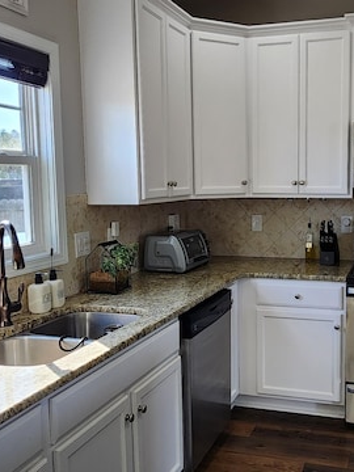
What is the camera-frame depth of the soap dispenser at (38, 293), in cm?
215.6
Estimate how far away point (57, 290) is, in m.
2.250
